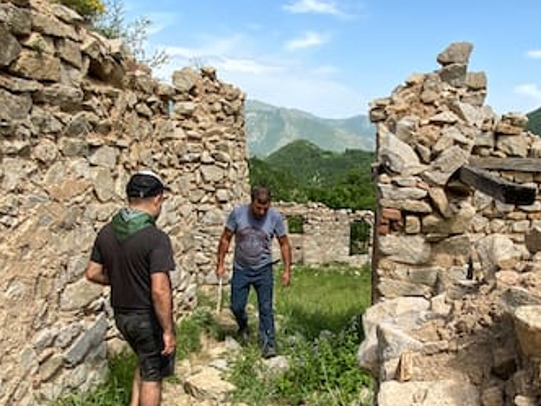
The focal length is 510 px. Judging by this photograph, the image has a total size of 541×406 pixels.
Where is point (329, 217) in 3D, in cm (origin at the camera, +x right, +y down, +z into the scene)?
(205, 58, 1681)

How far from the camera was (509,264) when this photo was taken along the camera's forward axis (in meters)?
2.67

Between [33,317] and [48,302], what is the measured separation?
0.19m

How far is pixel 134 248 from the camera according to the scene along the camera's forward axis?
3.80 m

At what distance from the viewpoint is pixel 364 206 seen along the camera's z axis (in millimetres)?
26629

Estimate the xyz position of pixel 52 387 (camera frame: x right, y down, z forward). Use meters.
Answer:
(-1.65, 1.45, 4.06)

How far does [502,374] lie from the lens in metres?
1.92

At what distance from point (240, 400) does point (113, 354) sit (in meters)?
1.34

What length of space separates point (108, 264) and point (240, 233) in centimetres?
182

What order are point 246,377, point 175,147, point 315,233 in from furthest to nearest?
1. point 315,233
2. point 175,147
3. point 246,377

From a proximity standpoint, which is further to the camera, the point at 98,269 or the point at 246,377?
the point at 246,377

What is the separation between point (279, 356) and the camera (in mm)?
5316

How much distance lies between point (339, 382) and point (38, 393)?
2365mm

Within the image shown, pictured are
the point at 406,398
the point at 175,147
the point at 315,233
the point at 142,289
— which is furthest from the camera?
the point at 315,233

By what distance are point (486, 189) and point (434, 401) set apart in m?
2.91

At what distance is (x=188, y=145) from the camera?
8.15 metres

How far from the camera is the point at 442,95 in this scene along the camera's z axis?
5.57m

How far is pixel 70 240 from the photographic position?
4460 mm

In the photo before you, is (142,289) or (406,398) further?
(142,289)

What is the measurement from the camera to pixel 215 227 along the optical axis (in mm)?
8397

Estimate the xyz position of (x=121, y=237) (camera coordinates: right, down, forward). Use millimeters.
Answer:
(-1021, 284, 3867)

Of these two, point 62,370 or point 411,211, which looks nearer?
point 62,370

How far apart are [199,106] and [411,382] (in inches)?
263
